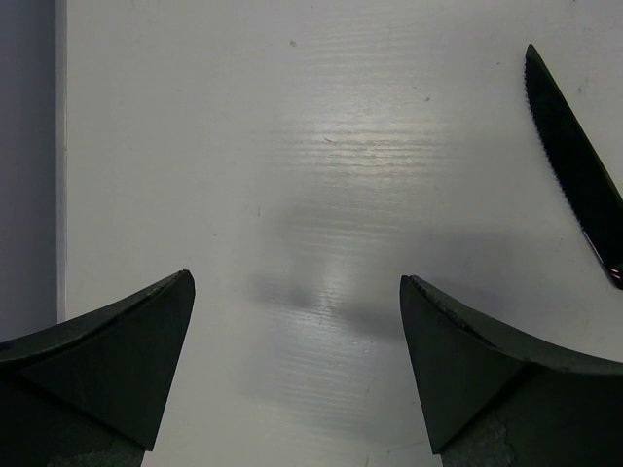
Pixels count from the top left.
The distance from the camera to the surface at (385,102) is 7.6 inches.
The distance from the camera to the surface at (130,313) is 4.0 inches.
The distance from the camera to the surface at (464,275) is 7.5 inches.
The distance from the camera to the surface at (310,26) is 7.9 inches.
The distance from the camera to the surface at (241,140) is 8.5 inches.
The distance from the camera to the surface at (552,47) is 6.8 inches.
